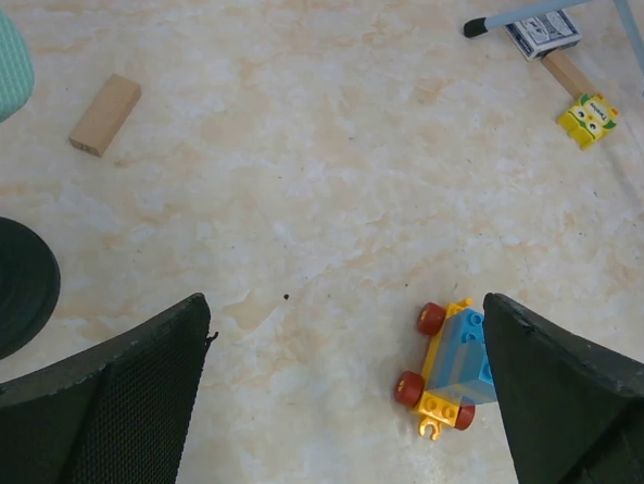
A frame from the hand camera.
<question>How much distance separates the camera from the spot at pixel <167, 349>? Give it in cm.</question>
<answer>about 11.5 cm</answer>
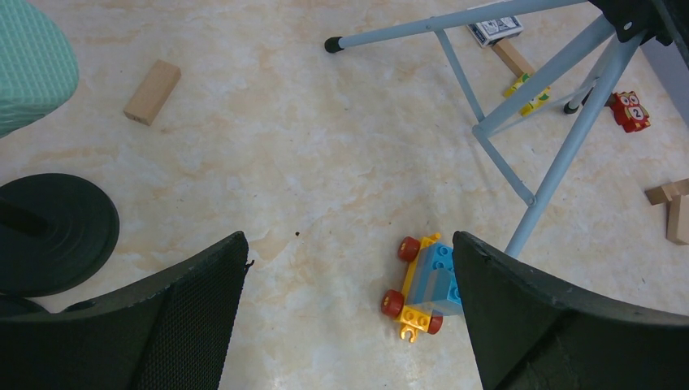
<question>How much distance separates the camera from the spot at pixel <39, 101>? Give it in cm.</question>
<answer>about 11.2 cm</answer>
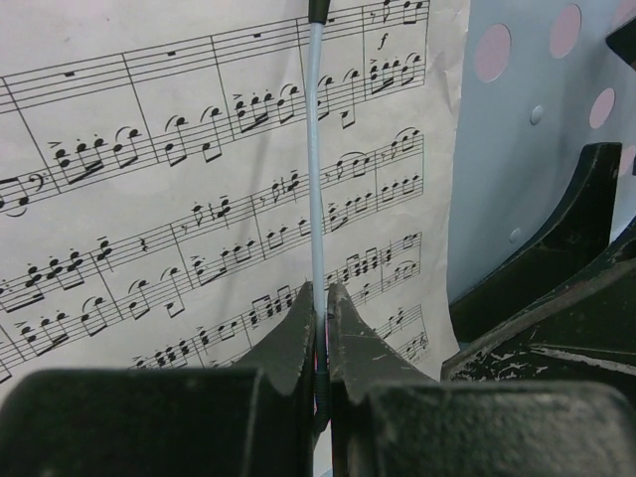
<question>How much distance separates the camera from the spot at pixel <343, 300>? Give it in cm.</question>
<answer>about 12.4 cm</answer>
